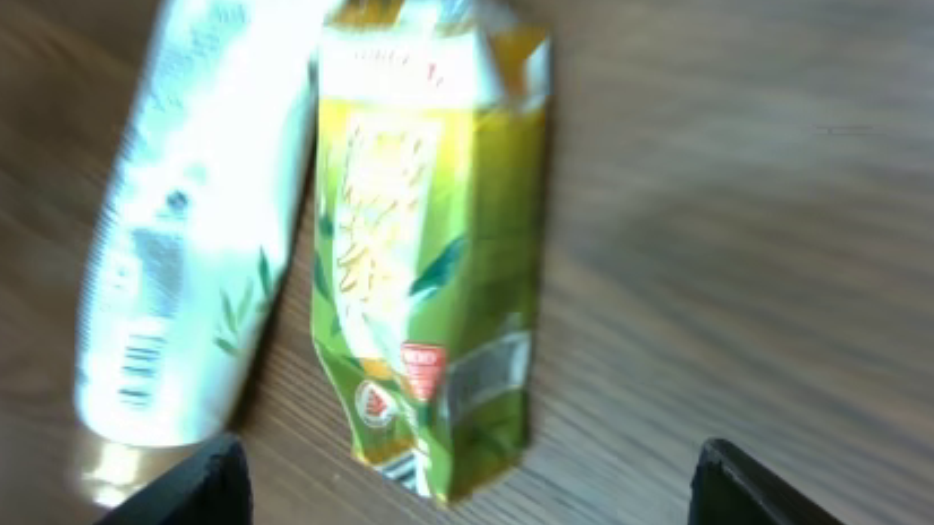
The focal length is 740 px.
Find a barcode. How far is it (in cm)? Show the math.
Pixel: (143, 347)
Edge pixels: (133, 408), (146, 335)
Apparent size = √((146 − 133)² + (408 − 335)²) = 74 px
Real size ≈ 2.5 cm
Depth = focal length × real size ÷ apparent size = 740 × 2.5 ÷ 74 = 25.0 cm
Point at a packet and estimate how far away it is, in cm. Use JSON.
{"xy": [430, 57], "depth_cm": 18.7}
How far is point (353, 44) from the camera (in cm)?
19.8
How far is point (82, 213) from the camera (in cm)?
31.9
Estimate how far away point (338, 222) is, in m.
0.199
